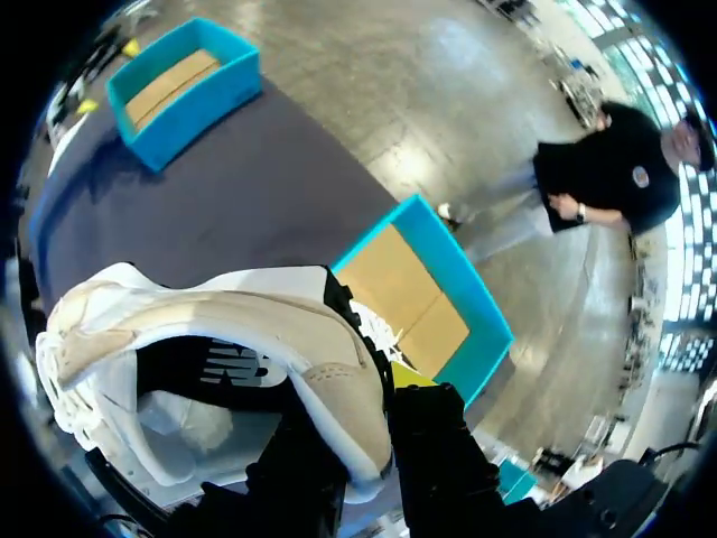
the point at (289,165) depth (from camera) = 41.2 centimeters
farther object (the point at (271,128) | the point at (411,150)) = the point at (411,150)
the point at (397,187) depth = 137.5 centimeters
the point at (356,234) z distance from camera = 46.2 centimeters
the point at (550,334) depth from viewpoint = 206.6 centimeters
